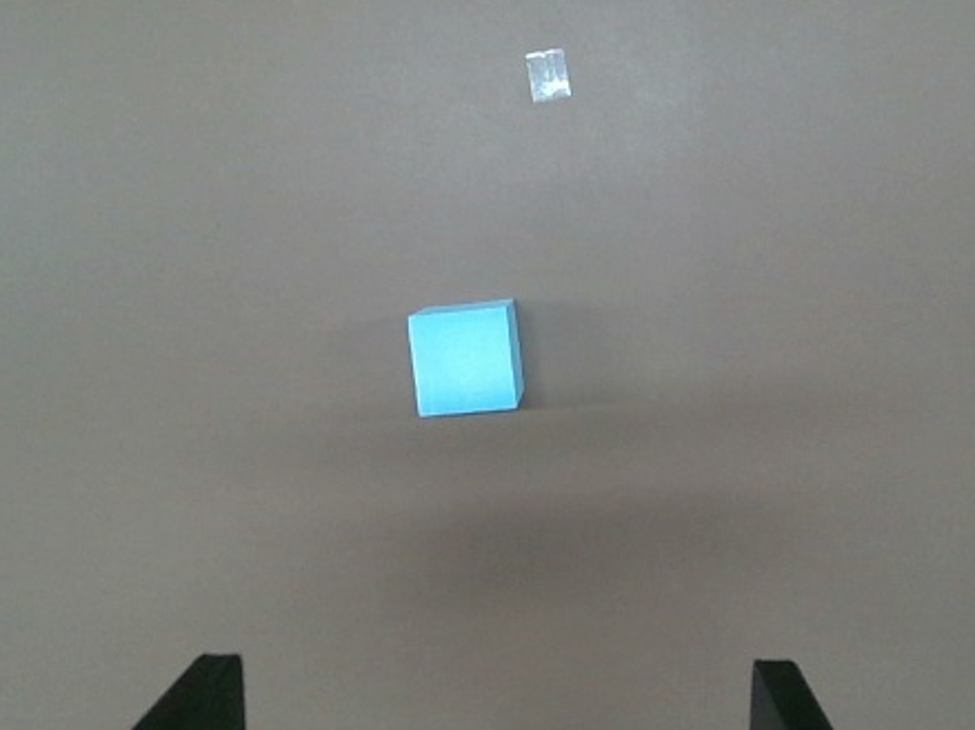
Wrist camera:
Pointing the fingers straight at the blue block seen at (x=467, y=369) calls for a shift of 4.4 cm left and 1.9 cm up.
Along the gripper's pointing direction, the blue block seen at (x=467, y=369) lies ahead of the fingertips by 36.3 cm.
